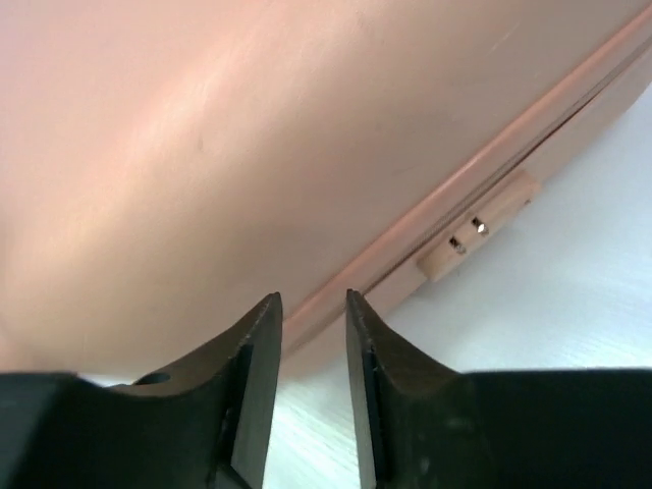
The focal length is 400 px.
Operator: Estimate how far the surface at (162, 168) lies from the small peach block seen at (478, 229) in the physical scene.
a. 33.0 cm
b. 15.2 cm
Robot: b. 15.2 cm
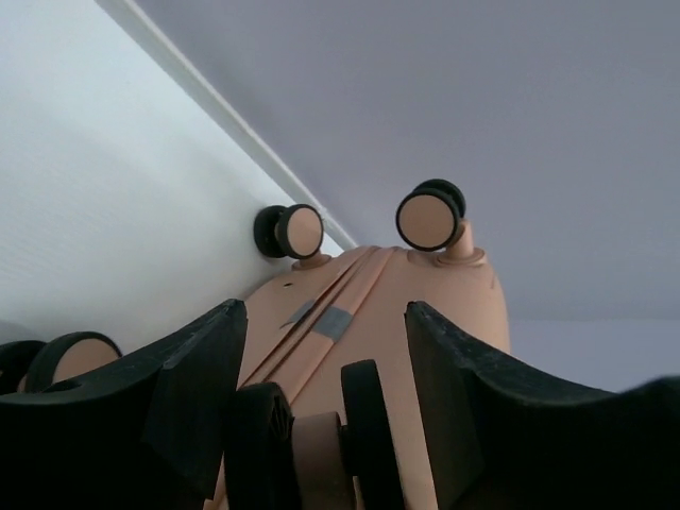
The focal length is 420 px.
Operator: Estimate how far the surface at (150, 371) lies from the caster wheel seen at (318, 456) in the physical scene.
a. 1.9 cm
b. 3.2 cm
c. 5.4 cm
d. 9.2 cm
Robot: c. 5.4 cm
